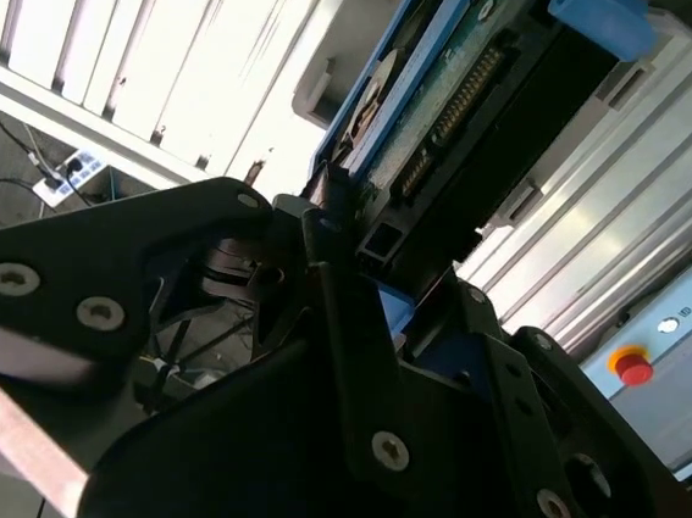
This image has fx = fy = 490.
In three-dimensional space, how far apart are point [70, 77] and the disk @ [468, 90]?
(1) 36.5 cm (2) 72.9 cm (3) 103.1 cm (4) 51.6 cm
1
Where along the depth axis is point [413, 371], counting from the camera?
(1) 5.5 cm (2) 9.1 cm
2
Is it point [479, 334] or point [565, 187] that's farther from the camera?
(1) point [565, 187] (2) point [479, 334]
1
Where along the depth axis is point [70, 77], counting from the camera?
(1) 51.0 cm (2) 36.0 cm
2
